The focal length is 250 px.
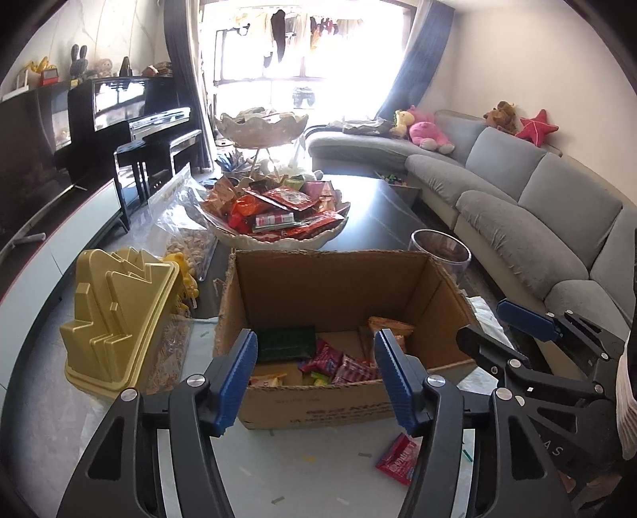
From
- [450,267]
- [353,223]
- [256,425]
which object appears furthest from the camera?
[353,223]

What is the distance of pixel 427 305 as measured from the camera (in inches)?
11.14

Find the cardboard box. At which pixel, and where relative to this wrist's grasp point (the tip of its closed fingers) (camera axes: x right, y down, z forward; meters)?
(319,279), offset (0.004, -0.025, 0.148)

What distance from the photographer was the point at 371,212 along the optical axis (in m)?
0.694

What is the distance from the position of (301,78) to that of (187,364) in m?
4.208

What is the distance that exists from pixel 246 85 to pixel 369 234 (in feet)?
12.826

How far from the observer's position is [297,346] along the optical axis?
0.310 m

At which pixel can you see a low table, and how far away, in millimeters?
(279, 470), 202 millimeters

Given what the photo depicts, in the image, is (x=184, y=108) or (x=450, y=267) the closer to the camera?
(x=450, y=267)

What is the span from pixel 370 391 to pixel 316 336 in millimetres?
176

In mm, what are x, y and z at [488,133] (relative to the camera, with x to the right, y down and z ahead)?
(1400, -1113, 1375)

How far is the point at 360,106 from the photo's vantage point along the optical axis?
326.1cm

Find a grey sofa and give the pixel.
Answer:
(538,207)

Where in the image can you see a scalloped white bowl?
(279, 239)

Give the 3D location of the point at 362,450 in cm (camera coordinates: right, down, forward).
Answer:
(5.5, 20.9, 22.6)

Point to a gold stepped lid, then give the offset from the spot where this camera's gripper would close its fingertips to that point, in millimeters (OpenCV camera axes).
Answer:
[116, 315], offset (-201, 10, 53)

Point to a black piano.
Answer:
[131, 112]

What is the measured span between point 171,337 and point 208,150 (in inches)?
92.63

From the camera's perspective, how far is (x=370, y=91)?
9.993ft

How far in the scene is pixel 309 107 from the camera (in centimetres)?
336.6

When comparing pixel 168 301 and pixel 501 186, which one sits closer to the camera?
pixel 168 301

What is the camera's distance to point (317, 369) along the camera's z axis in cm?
29.2

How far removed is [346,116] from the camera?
3027mm
